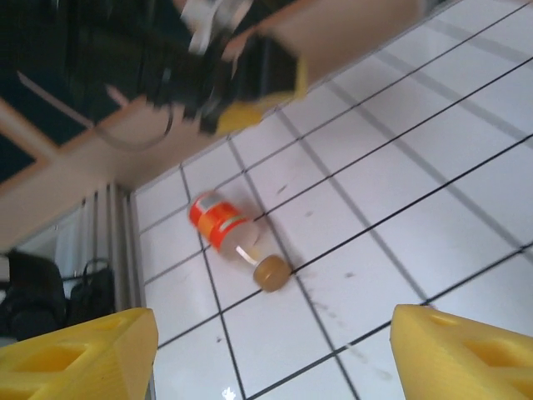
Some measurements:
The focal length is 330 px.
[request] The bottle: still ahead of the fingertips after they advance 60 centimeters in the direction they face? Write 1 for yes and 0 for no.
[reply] 0
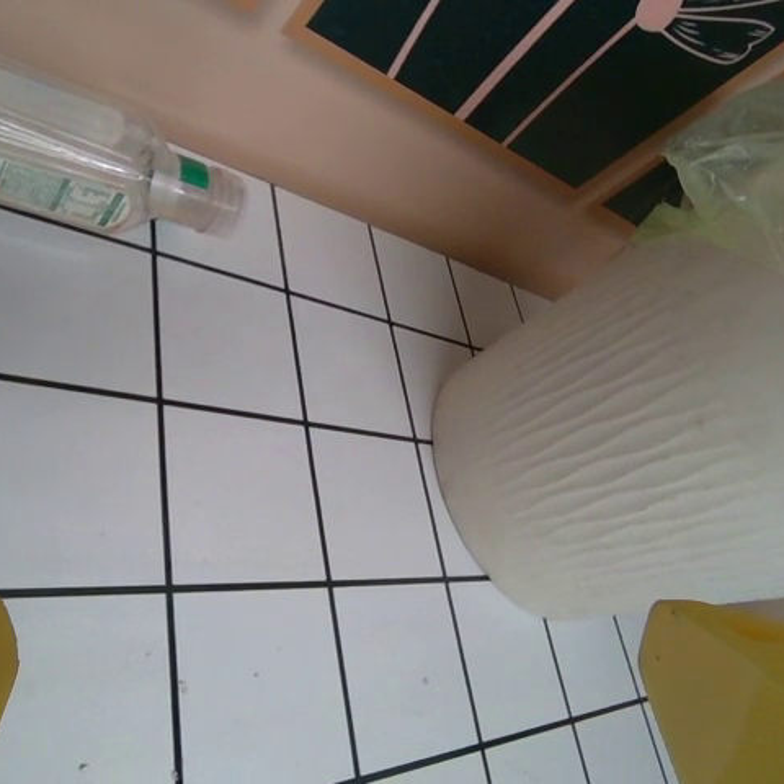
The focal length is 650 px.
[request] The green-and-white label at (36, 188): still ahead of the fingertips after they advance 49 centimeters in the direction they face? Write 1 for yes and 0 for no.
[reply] 0
